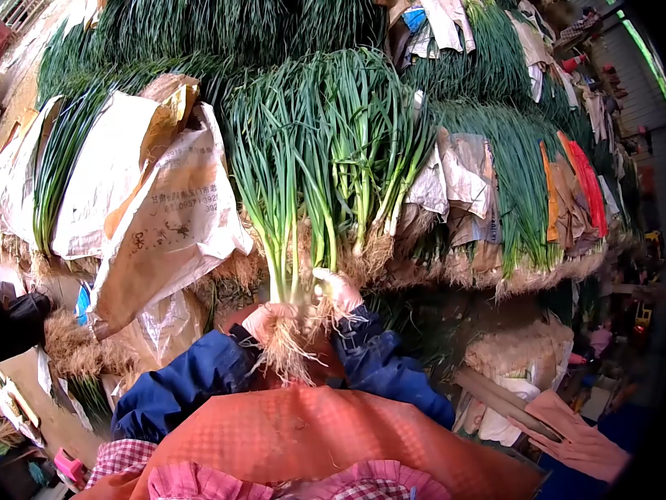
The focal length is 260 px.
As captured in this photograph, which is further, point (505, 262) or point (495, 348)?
point (495, 348)

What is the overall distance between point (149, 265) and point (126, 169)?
270 mm

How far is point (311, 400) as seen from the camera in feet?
0.79

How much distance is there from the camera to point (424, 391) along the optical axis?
0.29 m

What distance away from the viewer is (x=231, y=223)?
0.62 m

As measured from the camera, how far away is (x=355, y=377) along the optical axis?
365 mm

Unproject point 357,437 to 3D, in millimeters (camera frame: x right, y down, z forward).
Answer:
(27, 171, 187)

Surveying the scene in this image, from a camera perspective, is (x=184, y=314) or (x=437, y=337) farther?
(x=437, y=337)

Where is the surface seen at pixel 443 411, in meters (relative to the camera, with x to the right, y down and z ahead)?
(0.151, 0.214, 0.267)

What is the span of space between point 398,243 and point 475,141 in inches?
25.81

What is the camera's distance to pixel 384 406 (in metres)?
0.25

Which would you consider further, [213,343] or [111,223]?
[111,223]

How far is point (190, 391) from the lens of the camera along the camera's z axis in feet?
0.83

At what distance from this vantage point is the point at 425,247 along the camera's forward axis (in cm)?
87.0

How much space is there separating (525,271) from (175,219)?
124.3cm

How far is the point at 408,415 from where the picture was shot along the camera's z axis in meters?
0.22

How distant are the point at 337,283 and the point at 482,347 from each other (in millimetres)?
1519

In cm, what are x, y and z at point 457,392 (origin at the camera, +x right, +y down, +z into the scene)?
(91.5, 102.9, 148.4)

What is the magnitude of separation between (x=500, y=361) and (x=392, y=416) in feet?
4.58

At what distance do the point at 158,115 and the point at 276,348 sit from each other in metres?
0.65

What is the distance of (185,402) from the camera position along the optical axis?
0.23 m

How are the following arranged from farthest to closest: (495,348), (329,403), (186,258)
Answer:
(495,348)
(186,258)
(329,403)

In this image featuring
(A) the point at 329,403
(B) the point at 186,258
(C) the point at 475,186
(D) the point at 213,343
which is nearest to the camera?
(A) the point at 329,403
